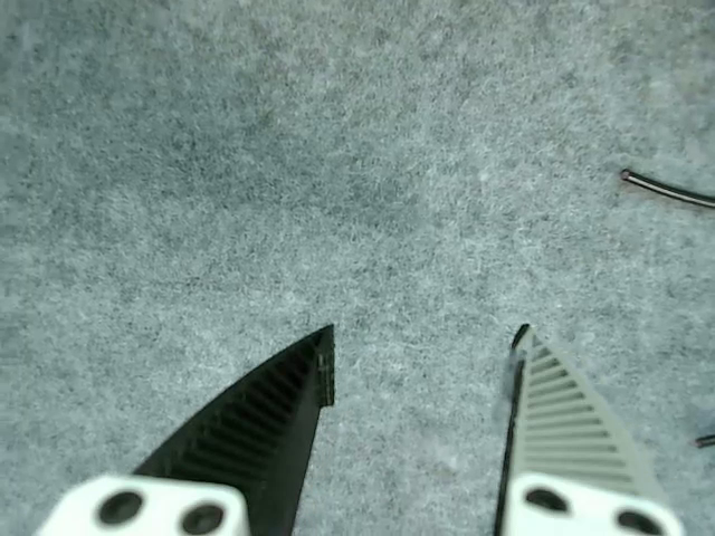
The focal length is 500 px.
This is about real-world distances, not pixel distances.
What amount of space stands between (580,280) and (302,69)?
0.361 ft

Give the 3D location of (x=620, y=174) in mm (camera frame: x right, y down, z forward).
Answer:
(80, -28, 153)

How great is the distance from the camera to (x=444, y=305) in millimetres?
167

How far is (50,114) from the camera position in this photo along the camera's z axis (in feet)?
0.542

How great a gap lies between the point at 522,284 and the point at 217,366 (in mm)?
107

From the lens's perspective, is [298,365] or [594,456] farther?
[298,365]

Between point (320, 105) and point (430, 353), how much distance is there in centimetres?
8.8

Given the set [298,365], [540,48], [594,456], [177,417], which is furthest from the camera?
[177,417]

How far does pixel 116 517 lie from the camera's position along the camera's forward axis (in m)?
0.071

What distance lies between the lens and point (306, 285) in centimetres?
16.9

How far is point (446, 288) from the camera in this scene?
0.166 m

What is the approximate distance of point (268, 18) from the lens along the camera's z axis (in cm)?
15.5

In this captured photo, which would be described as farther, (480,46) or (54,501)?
(54,501)

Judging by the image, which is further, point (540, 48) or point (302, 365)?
point (540, 48)

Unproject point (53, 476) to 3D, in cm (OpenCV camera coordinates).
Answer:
(-11.5, 7.9, 19.0)

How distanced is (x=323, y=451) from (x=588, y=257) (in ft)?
0.364

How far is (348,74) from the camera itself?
15.6 centimetres

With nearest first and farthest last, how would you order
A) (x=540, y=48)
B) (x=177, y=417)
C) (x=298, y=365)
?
(x=298, y=365) < (x=540, y=48) < (x=177, y=417)

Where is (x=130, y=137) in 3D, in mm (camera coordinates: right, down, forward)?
(-74, -42, 165)

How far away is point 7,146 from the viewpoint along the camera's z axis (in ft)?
0.552

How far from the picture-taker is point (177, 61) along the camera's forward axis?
159 mm

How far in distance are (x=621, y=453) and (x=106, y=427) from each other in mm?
171

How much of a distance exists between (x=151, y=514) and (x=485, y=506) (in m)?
0.141
